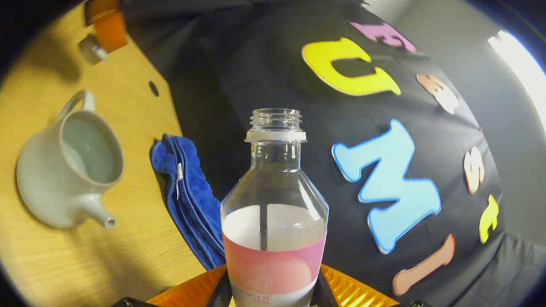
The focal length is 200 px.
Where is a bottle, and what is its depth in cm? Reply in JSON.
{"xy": [273, 208], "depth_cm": 9.1}
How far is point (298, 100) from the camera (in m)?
0.517
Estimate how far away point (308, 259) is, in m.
0.096
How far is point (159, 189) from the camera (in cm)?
28.3
